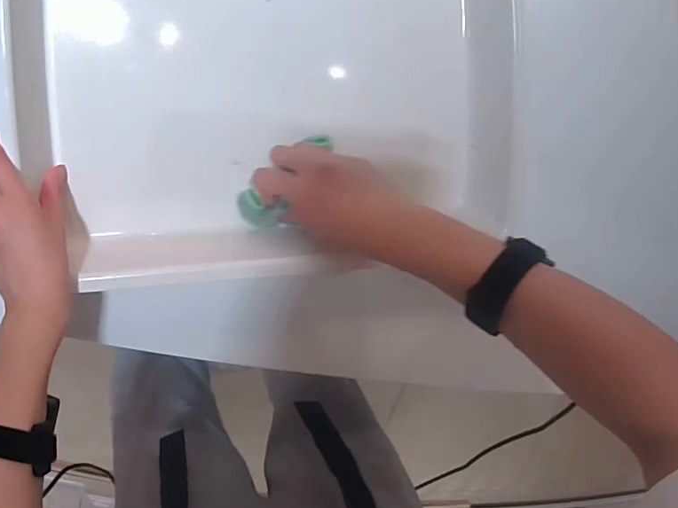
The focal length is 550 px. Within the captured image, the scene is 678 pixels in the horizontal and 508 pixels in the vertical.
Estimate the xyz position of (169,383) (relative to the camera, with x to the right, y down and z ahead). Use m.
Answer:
(-0.246, 0.194, 0.764)

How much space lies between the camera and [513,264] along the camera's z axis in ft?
1.061

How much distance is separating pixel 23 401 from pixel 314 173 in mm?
255

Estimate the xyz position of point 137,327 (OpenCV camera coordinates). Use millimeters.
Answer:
(-175, 66, 452)

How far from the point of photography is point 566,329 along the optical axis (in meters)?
0.279

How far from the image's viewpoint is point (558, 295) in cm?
29.3

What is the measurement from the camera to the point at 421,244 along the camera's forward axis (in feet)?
1.161

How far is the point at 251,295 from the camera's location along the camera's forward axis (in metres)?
0.474

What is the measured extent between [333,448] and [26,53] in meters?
0.469

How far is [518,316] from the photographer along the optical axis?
303 millimetres

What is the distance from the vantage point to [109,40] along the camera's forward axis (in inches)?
14.75

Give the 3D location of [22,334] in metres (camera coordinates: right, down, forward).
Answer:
(-0.206, 0.055, 0.314)

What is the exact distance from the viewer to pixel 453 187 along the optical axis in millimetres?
486

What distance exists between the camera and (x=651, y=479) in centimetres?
22.3

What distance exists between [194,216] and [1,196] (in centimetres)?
15.6

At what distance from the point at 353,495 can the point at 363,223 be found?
272 millimetres
